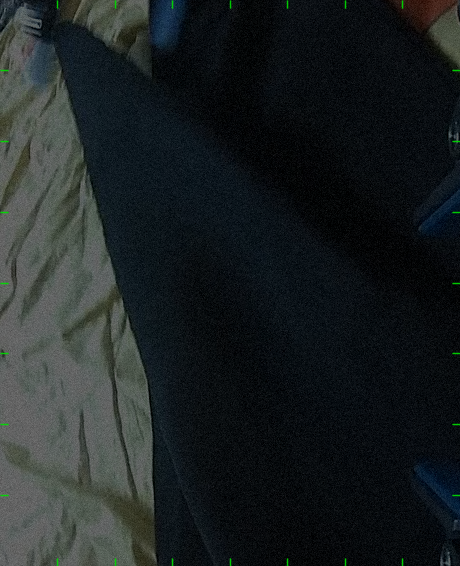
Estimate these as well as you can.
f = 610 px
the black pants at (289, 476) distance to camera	6.8 inches
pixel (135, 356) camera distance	10.7 inches
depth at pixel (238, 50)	11.3 inches
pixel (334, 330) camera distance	7.2 inches
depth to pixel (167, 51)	12.9 inches
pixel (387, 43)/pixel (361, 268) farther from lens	pixel (387, 43)
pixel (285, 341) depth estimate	7.6 inches
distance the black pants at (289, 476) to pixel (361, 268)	2.6 inches
